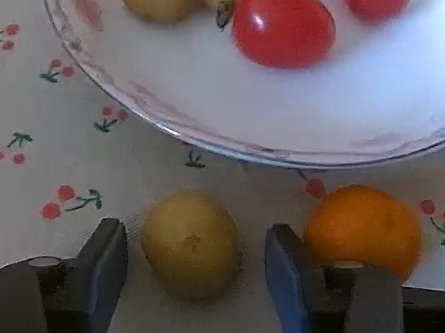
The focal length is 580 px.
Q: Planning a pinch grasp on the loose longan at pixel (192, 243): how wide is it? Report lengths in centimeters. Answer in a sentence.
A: The loose longan at pixel (192, 243) has a width of 2.6 cm.
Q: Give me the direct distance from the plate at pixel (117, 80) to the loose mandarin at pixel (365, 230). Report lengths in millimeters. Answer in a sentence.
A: The plate at pixel (117, 80) and the loose mandarin at pixel (365, 230) sit about 86 mm from each other.
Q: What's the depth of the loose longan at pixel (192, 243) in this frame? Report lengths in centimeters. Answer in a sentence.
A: The z-distance from the camera to the loose longan at pixel (192, 243) is 14.8 cm.
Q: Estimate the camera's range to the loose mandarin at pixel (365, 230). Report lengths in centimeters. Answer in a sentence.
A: The z-distance from the camera to the loose mandarin at pixel (365, 230) is 14.7 cm.
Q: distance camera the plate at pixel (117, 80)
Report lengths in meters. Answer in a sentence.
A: Looking through the camera, the plate at pixel (117, 80) is about 0.176 m away.
